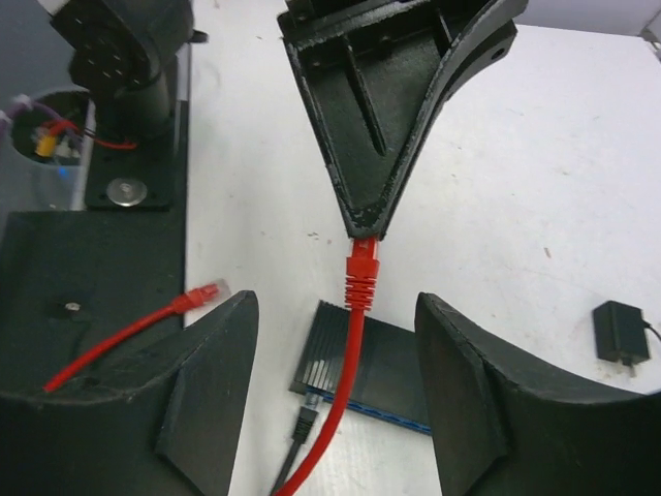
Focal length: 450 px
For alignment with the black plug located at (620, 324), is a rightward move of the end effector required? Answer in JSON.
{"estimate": true}
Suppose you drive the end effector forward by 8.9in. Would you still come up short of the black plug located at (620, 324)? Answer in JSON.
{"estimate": false}
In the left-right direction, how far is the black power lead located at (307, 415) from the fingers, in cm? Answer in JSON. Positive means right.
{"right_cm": -2.3}
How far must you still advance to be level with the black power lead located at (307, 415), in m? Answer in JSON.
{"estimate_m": 0.028}
